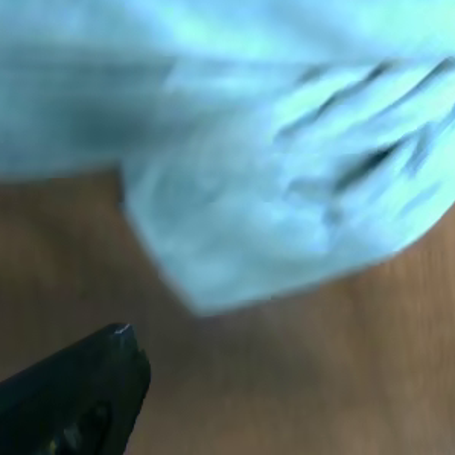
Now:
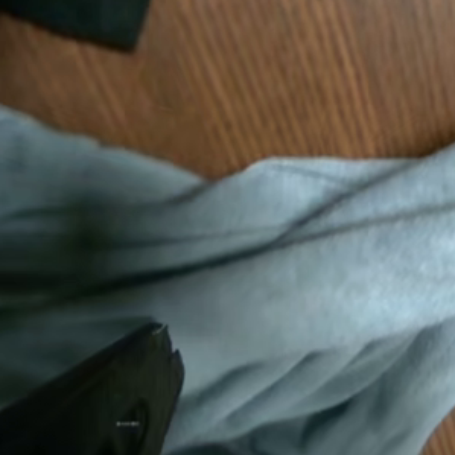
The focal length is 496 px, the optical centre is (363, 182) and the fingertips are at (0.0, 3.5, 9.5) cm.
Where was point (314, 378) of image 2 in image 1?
[370, 105]
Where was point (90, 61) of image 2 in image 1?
out of view
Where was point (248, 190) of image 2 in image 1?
out of view
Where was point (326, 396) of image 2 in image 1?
[379, 133]
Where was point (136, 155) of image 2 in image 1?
out of view
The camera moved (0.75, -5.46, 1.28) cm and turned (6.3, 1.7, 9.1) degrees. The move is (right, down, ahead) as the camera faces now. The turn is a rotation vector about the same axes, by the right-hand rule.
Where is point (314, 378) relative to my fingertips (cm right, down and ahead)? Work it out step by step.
Match in image 1: (370, 105)
Lens distortion: small
With the camera's turn undone = (370, 105) rotated by (-6.3, -1.7, -9.1) degrees = (347, 161)
Disparity in y = 161 − 378 = -217 px
Pixels from centre = 161 − 182 = -21 px
Depth = (focal length × move down − pixels from centre × move ahead) ÷ disparity = (496 × (-5.46) − (-21) × 1.28) ÷ (-217) = (-2708.16 − (-26.88)) ÷ (-217) = -2681.28 ÷ (-217) = 12.4 cm
Right of the camera = (x − centre x) × depth ÷ focal length = (314 − 363) × 12.4 ÷ 496 = -1.2 cm
Down from the camera = (y − centre y) × depth ÷ focal length = (378 − 182) × 12.4 ÷ 496 = 4.9 cm
Offset = (right, down, depth) − fingertips = (-1.2, 4.9, 12.4) − (0.0, 3.5, 9.5) = (-1.2, 1.4, 2.9) cm
Between the fingers? no
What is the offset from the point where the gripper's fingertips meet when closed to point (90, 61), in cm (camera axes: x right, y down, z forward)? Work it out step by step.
Match in image 1: out of view, so can't triangulate
Depth by eye ≈ 10.3 cm
Right of the camera = (x − centre x) × depth ÷ focal length = (90 − 363) × 10.3 ÷ 496 = -5.7 cm
Down from the camera = (y − centre y) × depth ÷ focal length = (61 − 182) × 10.3 ÷ 496 = -2.5 cm
Offset = (right, down, depth) − fingertips = (-5.7, -2.5, 10.3) − (0.0, 3.5, 9.5) = (-5.7, -6.0, 0.8) cm
Between the fingers? no
